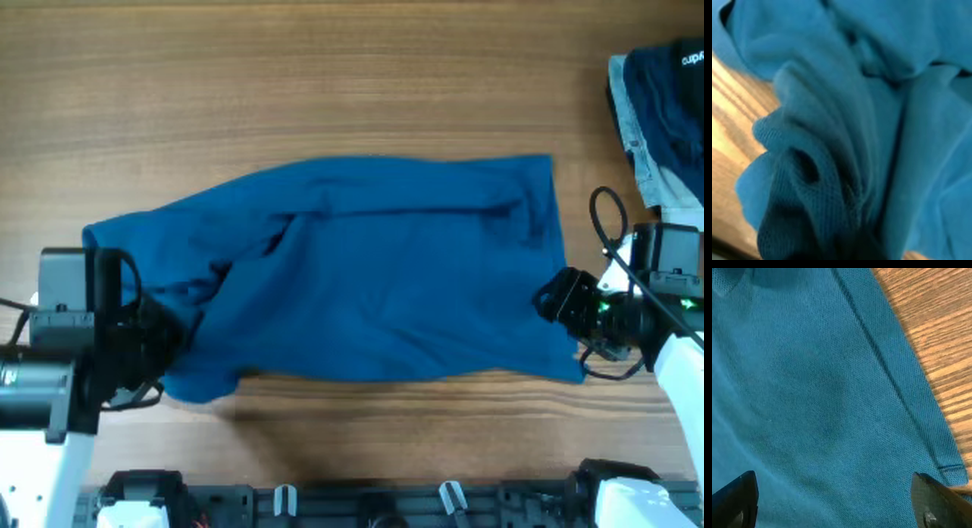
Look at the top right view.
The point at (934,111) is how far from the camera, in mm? Approximately 262 mm.
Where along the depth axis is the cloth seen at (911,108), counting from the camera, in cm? Approximately 25.9 cm.
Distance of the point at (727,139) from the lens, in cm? Approximately 23.3 cm.
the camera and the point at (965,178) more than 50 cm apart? No.
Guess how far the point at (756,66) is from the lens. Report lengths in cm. Approximately 21.1 cm.
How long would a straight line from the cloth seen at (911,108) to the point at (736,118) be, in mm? Approximately 183 mm.
